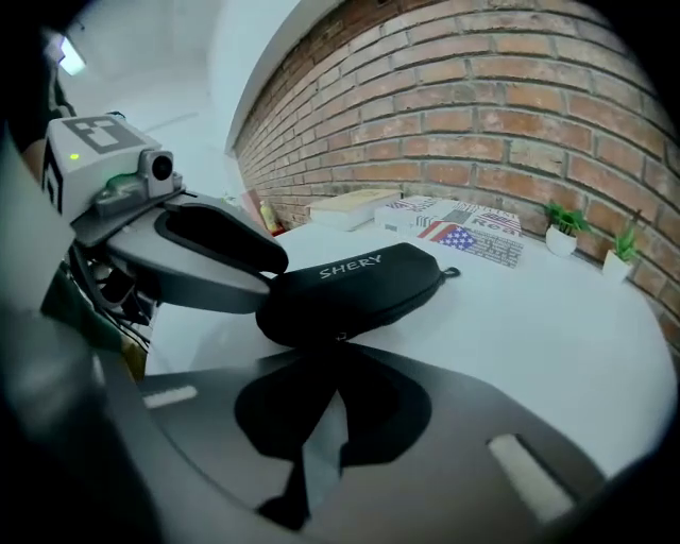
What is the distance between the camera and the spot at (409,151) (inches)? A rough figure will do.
It's about 13 in away.

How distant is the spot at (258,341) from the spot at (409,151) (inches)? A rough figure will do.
It's about 19 in.

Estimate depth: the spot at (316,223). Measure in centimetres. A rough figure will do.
The depth is 40 cm.

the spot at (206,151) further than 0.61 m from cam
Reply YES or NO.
YES.

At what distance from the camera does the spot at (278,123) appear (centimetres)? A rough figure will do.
Approximately 68 cm.

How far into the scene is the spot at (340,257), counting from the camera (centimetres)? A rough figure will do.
Estimated at 25 cm.

